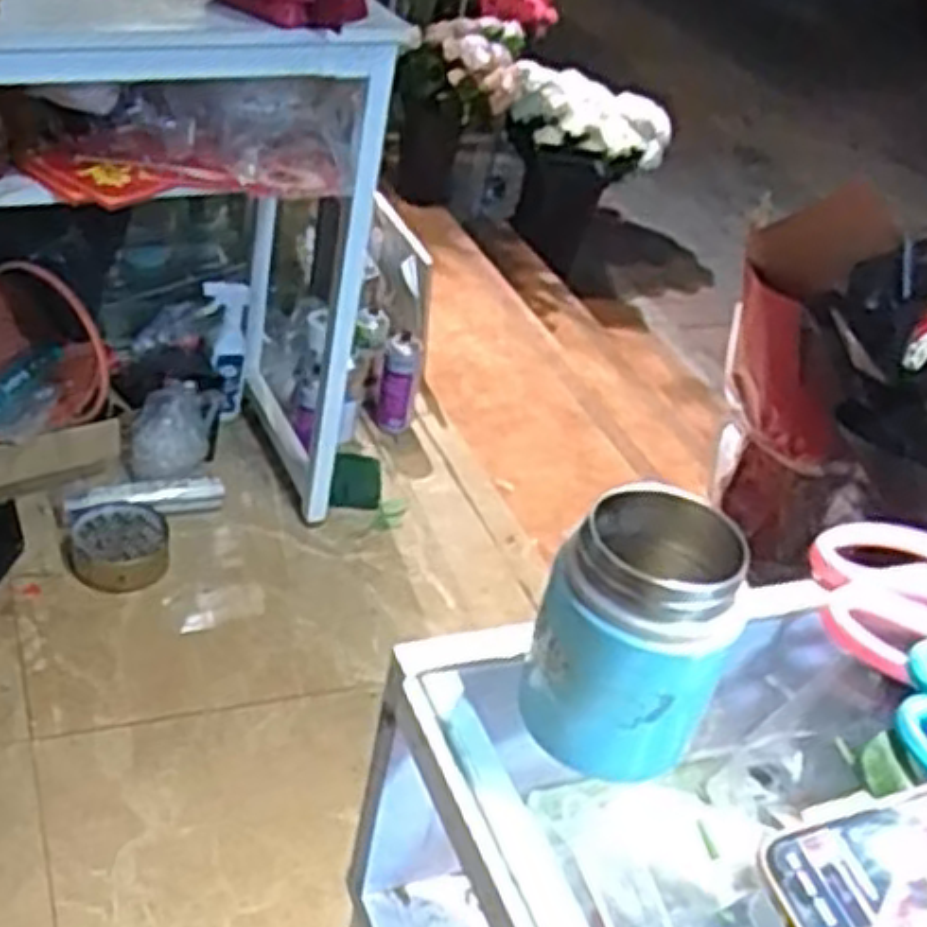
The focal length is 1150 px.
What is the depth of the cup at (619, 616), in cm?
44.9
